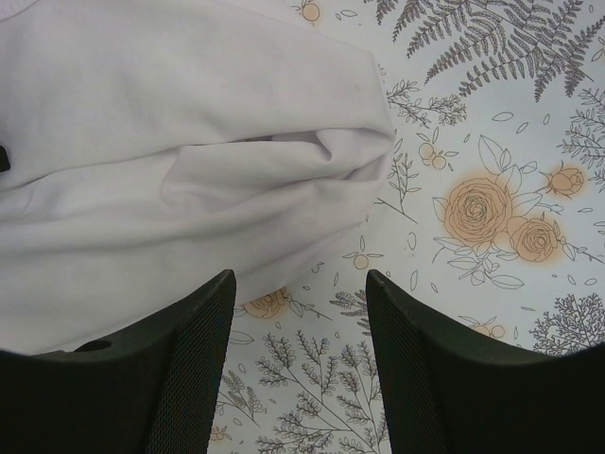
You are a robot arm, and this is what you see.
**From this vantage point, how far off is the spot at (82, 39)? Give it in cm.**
Roughly 18.6 cm.

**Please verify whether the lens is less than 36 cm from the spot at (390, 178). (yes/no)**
yes

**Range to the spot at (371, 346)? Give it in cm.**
Somewhere near 23.4 cm.

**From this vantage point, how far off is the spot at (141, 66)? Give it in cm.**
Close to 18.6 cm.

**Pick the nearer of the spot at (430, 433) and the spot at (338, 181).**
The spot at (430, 433) is nearer.

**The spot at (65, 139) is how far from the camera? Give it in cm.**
I'd estimate 19.0 cm.

